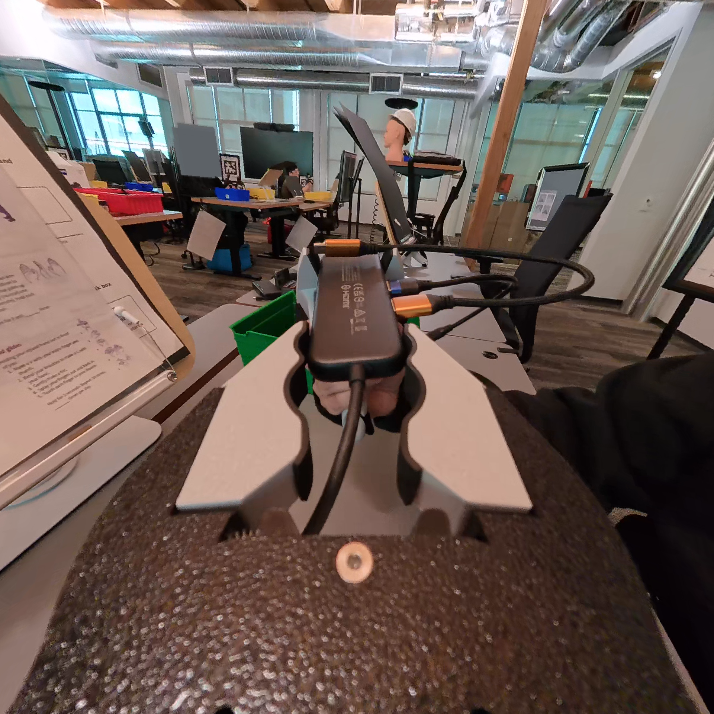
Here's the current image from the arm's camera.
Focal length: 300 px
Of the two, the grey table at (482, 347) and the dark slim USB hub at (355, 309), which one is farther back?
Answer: It's the grey table.
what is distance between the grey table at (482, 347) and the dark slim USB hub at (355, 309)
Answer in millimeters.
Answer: It's about 646 millimeters.
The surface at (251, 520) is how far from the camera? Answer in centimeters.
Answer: Somewhere near 6.4 centimeters.
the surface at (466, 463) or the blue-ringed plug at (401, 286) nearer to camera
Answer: The surface at (466, 463) is in front.
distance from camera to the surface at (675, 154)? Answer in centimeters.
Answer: Roughly 283.6 centimeters.
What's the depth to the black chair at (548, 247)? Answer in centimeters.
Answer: Roughly 124.3 centimeters.
